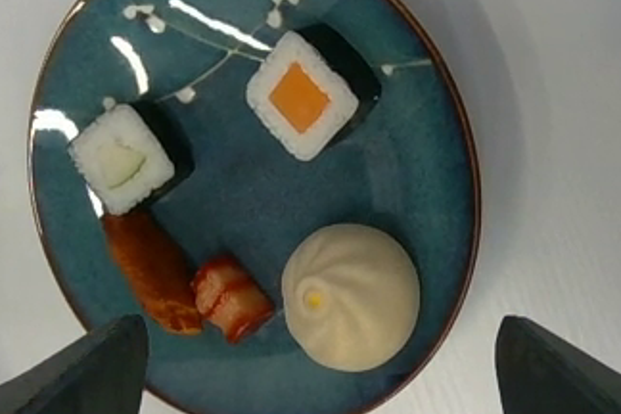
Q: Assuming camera axes x right, y up, z backward, what's the position vector of the round bun with respect to the gripper fingertips, in cm?
A: (1.1, -0.3, -13.2)
